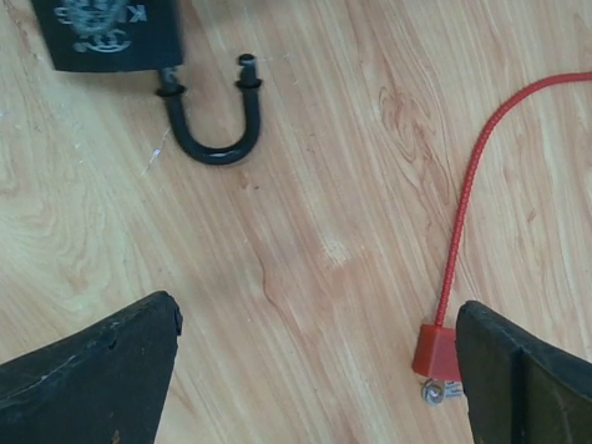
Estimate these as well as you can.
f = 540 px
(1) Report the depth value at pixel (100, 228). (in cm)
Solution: 24.8 cm.
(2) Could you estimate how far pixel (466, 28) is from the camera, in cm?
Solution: 32.7 cm.
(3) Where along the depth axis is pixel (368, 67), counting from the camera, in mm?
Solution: 300 mm.
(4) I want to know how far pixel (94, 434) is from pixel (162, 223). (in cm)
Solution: 16.5 cm.
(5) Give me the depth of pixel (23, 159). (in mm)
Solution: 234 mm.
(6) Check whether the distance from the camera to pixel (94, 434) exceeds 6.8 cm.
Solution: Yes.
